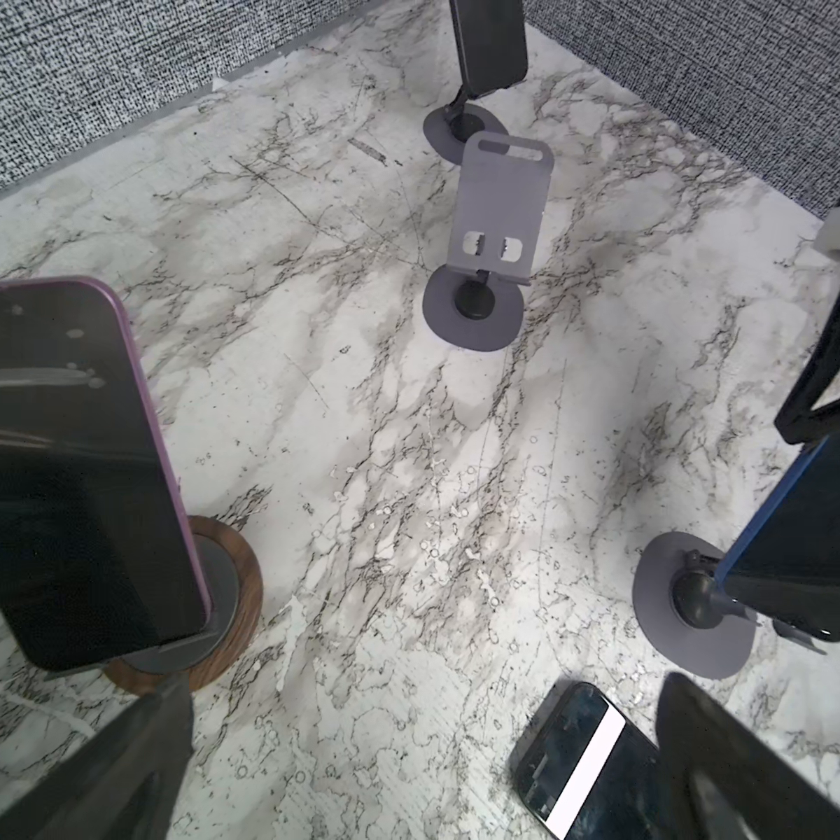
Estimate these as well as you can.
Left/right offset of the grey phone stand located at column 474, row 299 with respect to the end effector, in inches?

For the grey phone stand located at column 474, row 299: 1.8 inches right.

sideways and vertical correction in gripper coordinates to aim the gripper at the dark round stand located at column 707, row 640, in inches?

To line the gripper up with the dark round stand located at column 707, row 640 in its own frame, it should move 7.2 inches right and 6.3 inches down.

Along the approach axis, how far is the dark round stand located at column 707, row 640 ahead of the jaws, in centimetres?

Around 14.6 centimetres forward.

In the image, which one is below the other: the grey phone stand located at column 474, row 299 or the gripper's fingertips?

The gripper's fingertips appear below the grey phone stand located at column 474, row 299 in the image.

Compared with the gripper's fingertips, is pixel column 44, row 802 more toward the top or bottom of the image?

Pixel column 44, row 802 is nearer the bottom of the image than the gripper's fingertips.

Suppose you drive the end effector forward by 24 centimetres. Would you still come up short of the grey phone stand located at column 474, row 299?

Yes.

